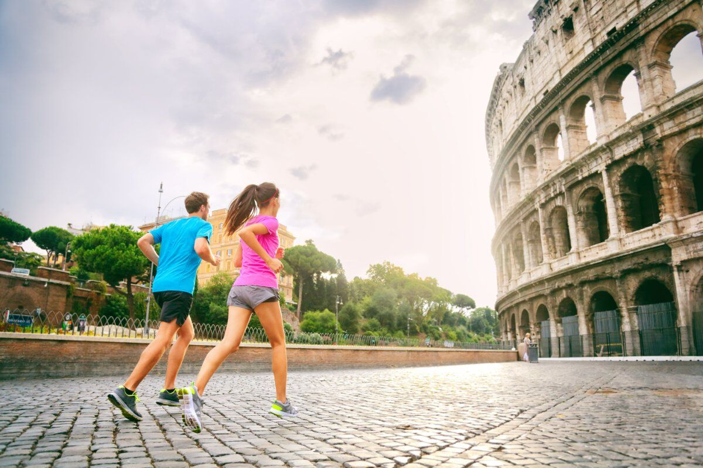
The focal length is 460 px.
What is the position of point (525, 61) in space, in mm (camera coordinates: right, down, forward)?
(11131, -11055, 29797)

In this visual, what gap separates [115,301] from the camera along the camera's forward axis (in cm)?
3794

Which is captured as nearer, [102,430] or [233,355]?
[102,430]

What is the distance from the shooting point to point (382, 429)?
3.58m

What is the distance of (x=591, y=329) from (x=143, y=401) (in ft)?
73.7

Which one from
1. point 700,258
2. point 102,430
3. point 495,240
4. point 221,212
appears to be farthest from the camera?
point 221,212

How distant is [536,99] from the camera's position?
90.3 feet

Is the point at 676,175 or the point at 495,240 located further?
the point at 495,240

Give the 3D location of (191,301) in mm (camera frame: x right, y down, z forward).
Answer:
(-1452, 613, 4215)

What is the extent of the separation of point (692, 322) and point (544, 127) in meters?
13.5

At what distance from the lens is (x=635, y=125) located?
19.7m

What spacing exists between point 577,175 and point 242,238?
75.9 feet

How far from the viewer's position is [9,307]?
31.3 meters

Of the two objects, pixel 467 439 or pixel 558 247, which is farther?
pixel 558 247

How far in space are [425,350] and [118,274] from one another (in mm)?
29784

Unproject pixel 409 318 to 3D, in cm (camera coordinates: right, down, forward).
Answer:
(754, 1095, 6016)

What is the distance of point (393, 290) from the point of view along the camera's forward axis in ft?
207

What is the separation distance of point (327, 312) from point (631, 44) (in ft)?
119

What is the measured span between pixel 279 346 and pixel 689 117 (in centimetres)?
2025

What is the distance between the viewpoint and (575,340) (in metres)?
23.2

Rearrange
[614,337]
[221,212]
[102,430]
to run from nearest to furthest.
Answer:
[102,430]
[614,337]
[221,212]

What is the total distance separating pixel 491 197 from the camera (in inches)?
1592

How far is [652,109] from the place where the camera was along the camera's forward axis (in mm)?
19328
